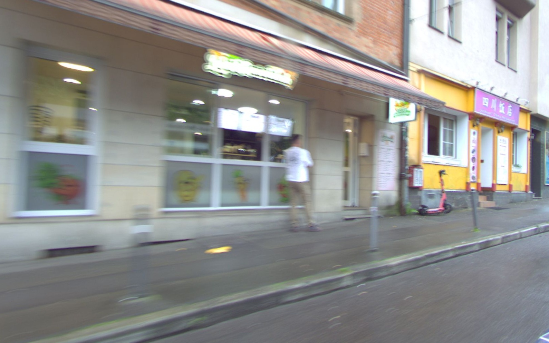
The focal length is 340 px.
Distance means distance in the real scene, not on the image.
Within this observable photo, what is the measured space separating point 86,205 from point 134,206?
67 cm

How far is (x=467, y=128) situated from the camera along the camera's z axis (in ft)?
36.8

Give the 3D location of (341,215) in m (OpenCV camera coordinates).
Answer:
(1.52, 0.95, 7.76)

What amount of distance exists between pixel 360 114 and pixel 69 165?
6.57 metres

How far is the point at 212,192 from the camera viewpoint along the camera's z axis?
20.8 ft

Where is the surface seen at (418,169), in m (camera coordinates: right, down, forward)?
(3.89, -0.05, 9.25)

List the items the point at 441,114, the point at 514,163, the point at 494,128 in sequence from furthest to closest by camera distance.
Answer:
the point at 514,163, the point at 494,128, the point at 441,114

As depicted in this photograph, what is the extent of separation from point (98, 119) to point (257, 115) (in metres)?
5.68

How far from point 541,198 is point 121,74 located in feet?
55.7

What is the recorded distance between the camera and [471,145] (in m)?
11.1

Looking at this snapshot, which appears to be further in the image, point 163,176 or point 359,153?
point 359,153

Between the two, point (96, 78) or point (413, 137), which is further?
point (413, 137)

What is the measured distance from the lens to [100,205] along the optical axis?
16.4 ft

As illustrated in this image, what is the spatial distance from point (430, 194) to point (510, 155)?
5.67 m

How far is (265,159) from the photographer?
698 centimetres

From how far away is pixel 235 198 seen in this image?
260 inches

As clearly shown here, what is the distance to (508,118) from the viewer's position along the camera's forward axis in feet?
40.4

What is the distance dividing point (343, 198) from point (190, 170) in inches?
141

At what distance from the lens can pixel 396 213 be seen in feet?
29.4

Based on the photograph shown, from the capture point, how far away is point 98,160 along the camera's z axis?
16.9 ft

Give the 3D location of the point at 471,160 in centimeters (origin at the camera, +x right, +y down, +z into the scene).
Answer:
(640, -33, 1112)

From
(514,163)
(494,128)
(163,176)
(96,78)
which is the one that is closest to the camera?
(96,78)

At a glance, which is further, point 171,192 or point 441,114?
point 441,114
